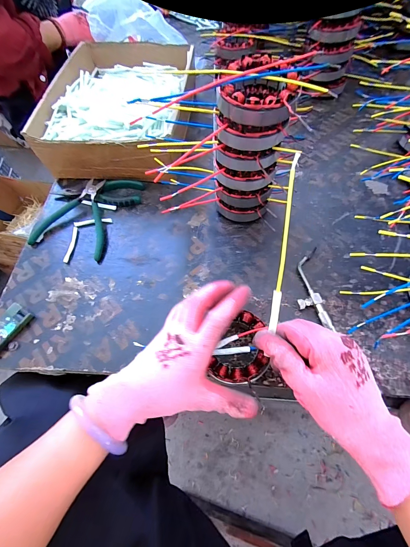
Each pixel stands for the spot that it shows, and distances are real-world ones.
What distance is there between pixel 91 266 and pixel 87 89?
0.355 metres

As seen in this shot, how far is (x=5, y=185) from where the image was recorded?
2.977 feet

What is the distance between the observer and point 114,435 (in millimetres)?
236

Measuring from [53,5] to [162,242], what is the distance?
2.718 ft

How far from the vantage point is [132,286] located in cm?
38.9

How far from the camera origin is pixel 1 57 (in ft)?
2.051

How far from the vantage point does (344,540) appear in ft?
1.286

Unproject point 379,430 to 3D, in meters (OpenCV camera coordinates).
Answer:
(0.130, 0.117, 0.200)

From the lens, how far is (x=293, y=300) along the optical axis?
36.7cm

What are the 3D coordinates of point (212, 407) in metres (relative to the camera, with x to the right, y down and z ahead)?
(0.007, 0.127, 0.255)

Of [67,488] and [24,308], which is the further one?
[24,308]

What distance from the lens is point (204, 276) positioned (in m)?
0.391

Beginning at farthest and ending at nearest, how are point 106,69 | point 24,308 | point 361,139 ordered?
point 106,69 > point 361,139 > point 24,308

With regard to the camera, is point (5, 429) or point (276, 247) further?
point (276, 247)

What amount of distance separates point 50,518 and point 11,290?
0.954 ft

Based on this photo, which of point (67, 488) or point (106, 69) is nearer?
point (67, 488)

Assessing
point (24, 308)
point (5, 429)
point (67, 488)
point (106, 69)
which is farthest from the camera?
point (106, 69)

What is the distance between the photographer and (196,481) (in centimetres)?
73.3

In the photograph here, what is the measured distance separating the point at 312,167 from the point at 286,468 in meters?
0.755

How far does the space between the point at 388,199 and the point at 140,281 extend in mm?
419

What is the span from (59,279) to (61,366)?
0.423ft

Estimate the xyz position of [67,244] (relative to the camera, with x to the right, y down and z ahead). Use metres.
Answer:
(-0.218, -0.046, 0.424)

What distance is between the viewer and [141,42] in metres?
0.574
